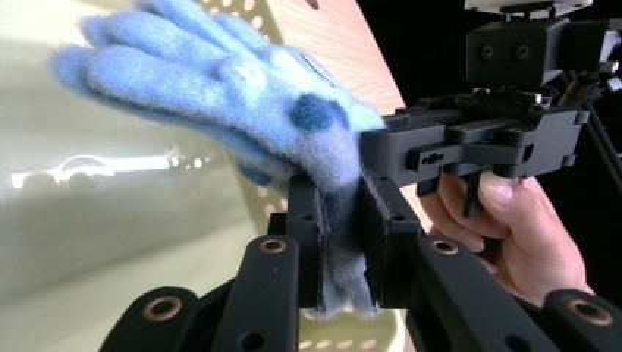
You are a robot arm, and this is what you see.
the spot at pixel (x=505, y=52) distance from lens	18.2 cm.
distance the spot at pixel (x=505, y=52) to the spot at pixel (x=464, y=137)	8.0 cm.
distance between the spot at pixel (x=94, y=269) and the spot at pixel (x=443, y=106)	21.7 cm.
the spot at pixel (x=100, y=40) depth	8.8 cm.
depth at the spot at pixel (x=189, y=100)	8.0 cm.
